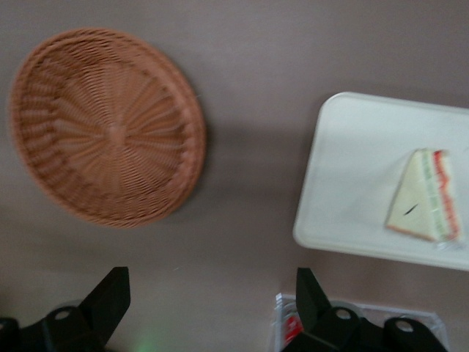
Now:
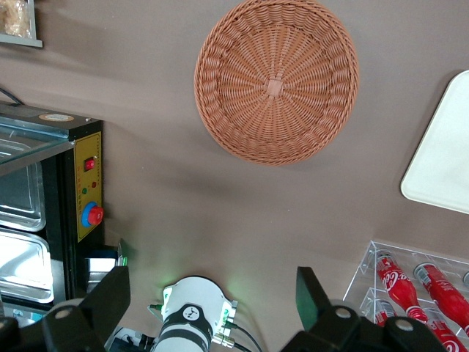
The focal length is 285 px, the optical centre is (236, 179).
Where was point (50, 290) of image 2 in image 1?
out of view
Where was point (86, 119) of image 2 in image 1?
out of view
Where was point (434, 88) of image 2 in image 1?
[307, 116]
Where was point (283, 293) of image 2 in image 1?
out of view
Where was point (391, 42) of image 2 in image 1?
[244, 69]
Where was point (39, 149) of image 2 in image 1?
out of view
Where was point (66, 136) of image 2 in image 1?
out of view
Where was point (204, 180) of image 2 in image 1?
[74, 244]
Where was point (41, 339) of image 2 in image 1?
on the gripper
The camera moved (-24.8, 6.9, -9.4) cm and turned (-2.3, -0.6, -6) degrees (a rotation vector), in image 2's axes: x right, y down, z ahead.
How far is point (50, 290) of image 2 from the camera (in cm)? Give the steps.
In image 1: out of view, so can't triangulate
Estimated depth ≈ 66.9 cm
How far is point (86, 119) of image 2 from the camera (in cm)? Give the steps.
In image 1: out of view, so can't triangulate
Estimated depth ≈ 59.3 cm
